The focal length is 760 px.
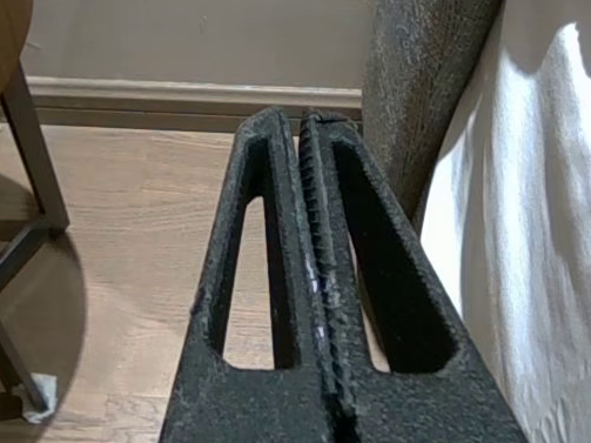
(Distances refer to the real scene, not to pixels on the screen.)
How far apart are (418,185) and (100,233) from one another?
1.752 feet

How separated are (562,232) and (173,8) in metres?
0.527

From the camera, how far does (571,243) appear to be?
309 mm

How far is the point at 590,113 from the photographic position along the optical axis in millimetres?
300

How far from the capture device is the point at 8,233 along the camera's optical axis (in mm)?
887

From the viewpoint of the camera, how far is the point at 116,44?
0.794 metres

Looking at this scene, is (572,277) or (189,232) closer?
(572,277)

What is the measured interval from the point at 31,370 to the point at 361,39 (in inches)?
19.76

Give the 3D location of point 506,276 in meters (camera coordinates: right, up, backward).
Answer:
(0.094, -0.024, -0.355)

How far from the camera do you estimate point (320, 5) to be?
73.4 centimetres

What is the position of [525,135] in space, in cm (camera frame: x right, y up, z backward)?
(10.1, 3.9, -34.4)

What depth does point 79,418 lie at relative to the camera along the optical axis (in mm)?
784

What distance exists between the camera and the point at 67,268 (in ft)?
2.922

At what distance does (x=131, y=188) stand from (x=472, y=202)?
0.638 metres

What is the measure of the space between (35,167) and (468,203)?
0.547 m

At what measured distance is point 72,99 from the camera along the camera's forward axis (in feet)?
2.990

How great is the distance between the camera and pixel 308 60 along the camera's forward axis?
2.612 feet

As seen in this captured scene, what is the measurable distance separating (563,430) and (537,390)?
0.021 m

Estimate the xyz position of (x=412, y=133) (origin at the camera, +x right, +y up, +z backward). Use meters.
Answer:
(0.069, 0.054, -0.462)
